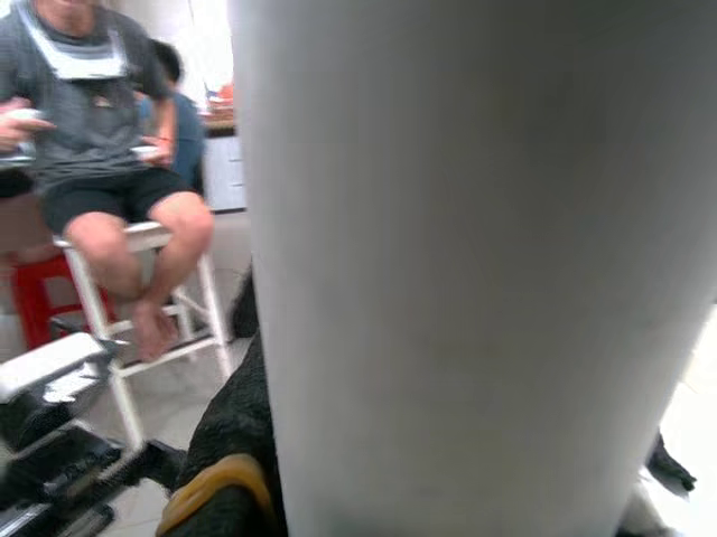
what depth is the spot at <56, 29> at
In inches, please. Looks like 41.7 in.
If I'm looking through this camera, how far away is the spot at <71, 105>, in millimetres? Maybe 1123 mm.
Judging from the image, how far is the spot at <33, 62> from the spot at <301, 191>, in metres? Estimated: 1.342 m.
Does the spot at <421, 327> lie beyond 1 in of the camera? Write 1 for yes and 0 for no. 1
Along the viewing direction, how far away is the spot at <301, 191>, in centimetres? That's 4.6 cm.
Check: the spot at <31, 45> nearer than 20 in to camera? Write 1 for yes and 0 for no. 0
